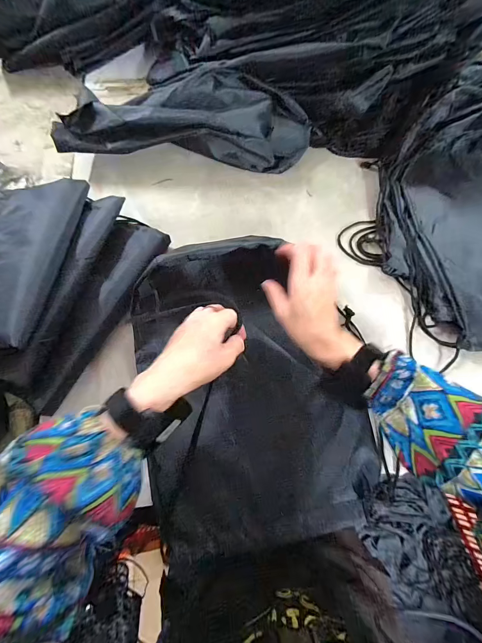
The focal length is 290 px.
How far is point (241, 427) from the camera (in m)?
0.34
